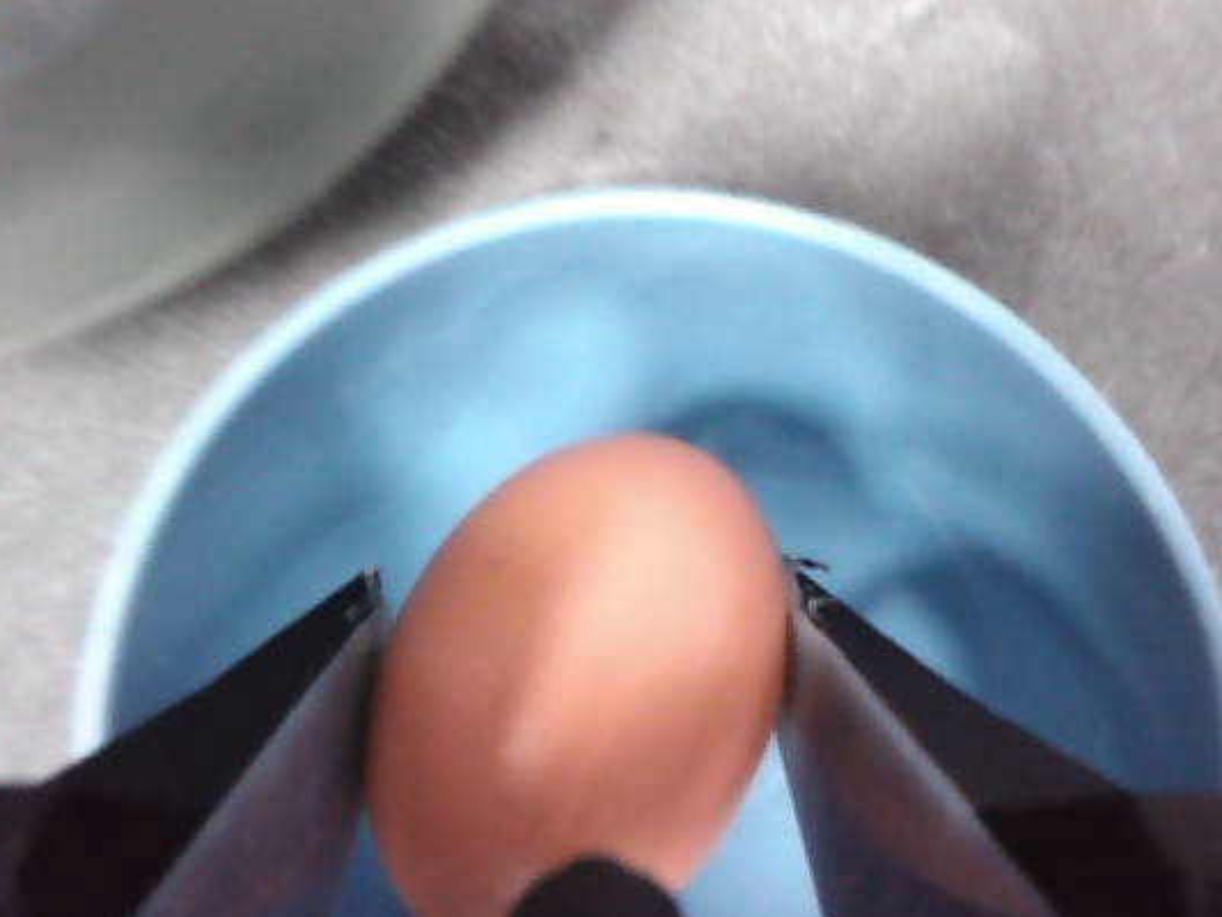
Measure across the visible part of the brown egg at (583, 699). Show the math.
Physical span ≈ 4.0 cm
Edges: (403, 610), (746, 781)
Span in the image = sqrt((746 - 403)^2 + (781 - 610)^2) = 383 px
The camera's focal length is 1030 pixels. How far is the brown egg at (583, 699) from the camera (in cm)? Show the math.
Distance = focal length * physical span / span in the image = 1030 * 4.0 / 383 = 10.8 cm
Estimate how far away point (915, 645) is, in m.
0.144
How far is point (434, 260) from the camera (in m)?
0.114
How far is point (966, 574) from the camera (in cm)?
13.5
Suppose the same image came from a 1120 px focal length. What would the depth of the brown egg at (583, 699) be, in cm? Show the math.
Distance = focal length * physical span / span in the image = 1120 * 4.0 / 383 = 11.7 cm
